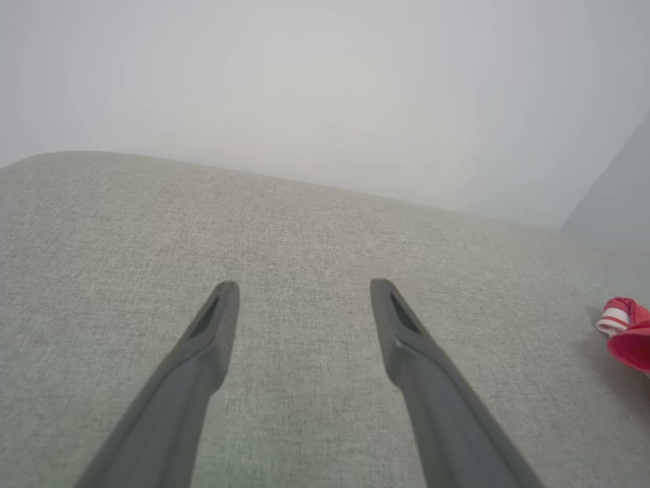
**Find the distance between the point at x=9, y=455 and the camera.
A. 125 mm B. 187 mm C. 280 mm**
A

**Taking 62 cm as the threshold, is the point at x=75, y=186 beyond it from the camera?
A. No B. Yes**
A

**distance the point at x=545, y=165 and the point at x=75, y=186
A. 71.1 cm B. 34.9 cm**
A

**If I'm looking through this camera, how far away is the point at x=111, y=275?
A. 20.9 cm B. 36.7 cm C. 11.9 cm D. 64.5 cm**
A

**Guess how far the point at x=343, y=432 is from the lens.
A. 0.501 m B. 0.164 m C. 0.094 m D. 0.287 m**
B

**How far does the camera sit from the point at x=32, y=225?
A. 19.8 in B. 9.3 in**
B

